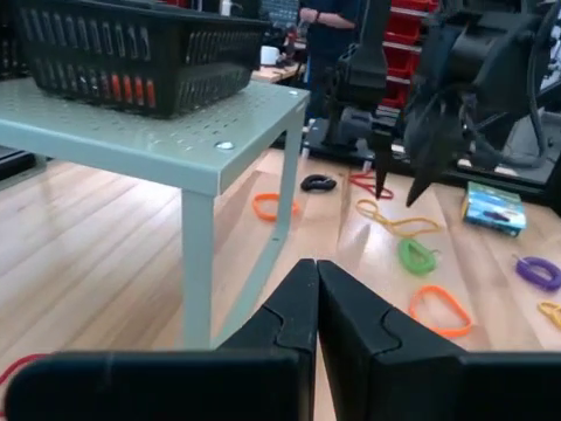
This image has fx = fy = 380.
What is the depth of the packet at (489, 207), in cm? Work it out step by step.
Real size ≈ 7.9 cm
Edge pixels: (464, 200), (524, 217)
Apparent size = √((524 - 464)² + (217 - 200)²) = 62 px
Depth = focal length × real size / apparent size = 380 × 7.9 / 62 = 48.4 cm
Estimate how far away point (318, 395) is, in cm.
24.6
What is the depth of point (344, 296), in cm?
8.0
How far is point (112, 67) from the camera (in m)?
0.200
